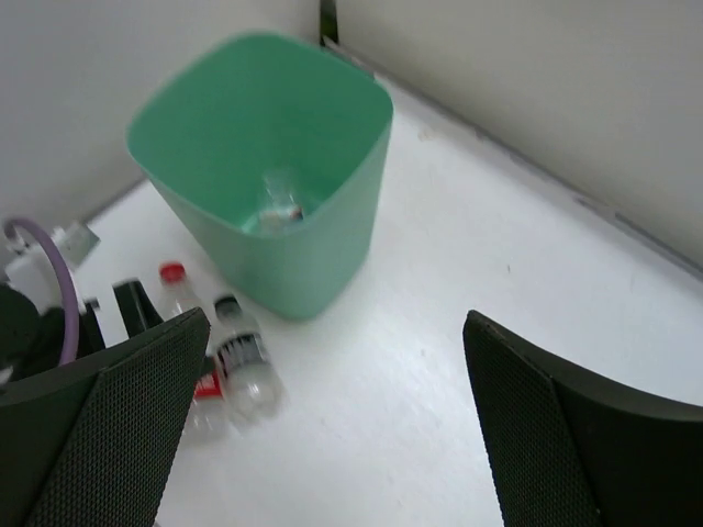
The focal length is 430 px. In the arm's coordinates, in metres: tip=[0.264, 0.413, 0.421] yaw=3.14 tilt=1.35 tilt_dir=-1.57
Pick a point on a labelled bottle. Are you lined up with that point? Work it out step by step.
Labelled bottle: at (253, 383)
Spot straight below the gripper: (349, 434)
Error right in the image ≈ -0.109 m
Error up in the image ≈ 0.047 m
Image right, in the arm's axes = (cos(yaw), sin(yaw)) = (cos(3.14), sin(3.14)) = (-1.000, 0.002)
Image up, in the arm's axes = (-sin(yaw), cos(yaw)) = (-0.002, -1.000)
Move = error right · image right + error up · image up = -0.109 · (-1.000, 0.002) + 0.047 · (-0.002, -1.000) = (0.109, -0.047) m
Goal = tip + move = (0.264, 0.413) + (0.109, -0.047) = (0.373, 0.366) m
Length of the move = √(0.109² + (-0.047)²) = 0.119 m
Lined up (within 0.02 m)? 0.119 ≥ 0.02, so no
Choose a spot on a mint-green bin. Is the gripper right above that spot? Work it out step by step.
Mint-green bin: at (267, 104)
Spot straight below the gripper: (349, 434)
Error right in the image ≈ -0.098 m
Error up in the image ≈ 0.343 m
Image right, in the arm's axes = (cos(yaw), sin(yaw)) = (cos(3.14), sin(3.14)) = (-1.000, 0.002)
Image up, in the arm's axes = (-sin(yaw), cos(yaw)) = (-0.002, -1.000)
Move = error right · image right + error up · image up = -0.098 · (-1.000, 0.002) + 0.343 · (-0.002, -1.000) = (0.097, -0.343) m
Goal = tip + move = (0.264, 0.413) + (0.097, -0.343) = (0.361, 0.070) m
Length of the move = √(0.097² + (-0.343)²) = 0.356 m
Lined up (within 0.02 m)? 0.356 ≥ 0.02, so no
